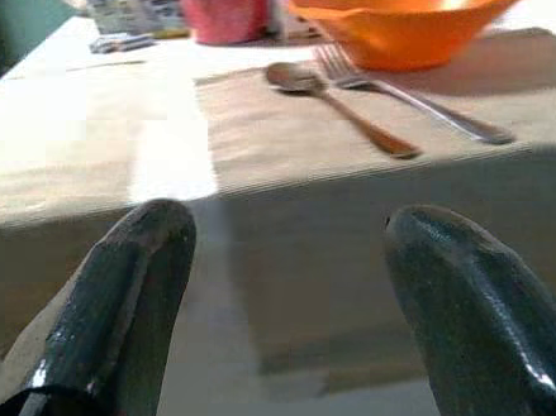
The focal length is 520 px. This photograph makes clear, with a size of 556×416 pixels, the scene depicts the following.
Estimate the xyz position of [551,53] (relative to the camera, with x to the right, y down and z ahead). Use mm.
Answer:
(220, -124, 418)

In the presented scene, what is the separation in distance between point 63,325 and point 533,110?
33.3 centimetres

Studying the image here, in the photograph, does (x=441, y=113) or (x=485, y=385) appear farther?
(x=441, y=113)

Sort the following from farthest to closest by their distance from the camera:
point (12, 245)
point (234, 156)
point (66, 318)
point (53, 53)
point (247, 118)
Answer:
point (53, 53) → point (247, 118) → point (234, 156) → point (12, 245) → point (66, 318)

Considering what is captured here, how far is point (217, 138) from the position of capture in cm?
33.2

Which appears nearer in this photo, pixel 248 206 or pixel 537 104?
pixel 248 206

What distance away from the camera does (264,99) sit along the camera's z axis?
0.39m

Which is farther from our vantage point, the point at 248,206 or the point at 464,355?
the point at 248,206

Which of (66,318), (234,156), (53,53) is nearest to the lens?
(66,318)

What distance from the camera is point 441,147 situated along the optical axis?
29.5 cm

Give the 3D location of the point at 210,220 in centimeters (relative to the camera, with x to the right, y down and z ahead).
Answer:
(-3.6, 0.7, 27.2)

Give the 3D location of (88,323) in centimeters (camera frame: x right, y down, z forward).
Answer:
(-2.3, 1.4, 6.2)

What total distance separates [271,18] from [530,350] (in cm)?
53.1

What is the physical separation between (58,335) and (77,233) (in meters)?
0.21

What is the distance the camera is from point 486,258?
0.08m

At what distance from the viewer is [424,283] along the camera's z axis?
0.290 ft

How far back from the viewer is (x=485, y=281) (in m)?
0.07

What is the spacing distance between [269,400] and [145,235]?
1.086 feet

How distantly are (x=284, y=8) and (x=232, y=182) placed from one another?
31.2cm

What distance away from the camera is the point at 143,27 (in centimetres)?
61.7

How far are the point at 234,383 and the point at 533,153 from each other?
9.51 inches

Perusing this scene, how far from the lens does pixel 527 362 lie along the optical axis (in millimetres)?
62

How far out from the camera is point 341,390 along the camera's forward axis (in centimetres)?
38.6
